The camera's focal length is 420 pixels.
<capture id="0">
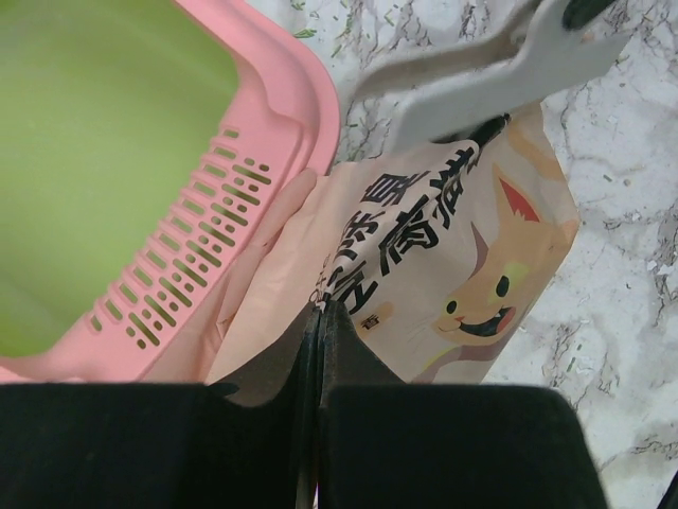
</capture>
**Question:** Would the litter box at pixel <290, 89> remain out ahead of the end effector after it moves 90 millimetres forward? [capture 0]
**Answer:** yes

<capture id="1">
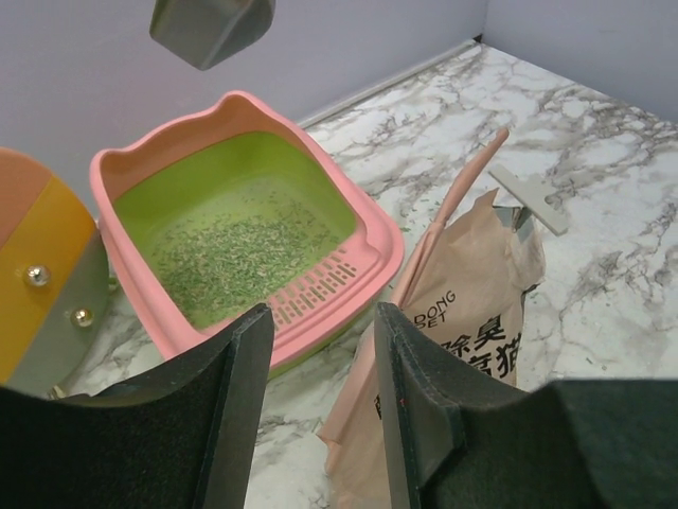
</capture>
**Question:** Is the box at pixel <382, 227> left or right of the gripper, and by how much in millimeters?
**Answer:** 53 to the right

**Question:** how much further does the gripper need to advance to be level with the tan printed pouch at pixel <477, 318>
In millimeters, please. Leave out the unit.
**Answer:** 49

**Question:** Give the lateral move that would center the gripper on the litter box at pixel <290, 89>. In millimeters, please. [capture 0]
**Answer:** 21 to the left

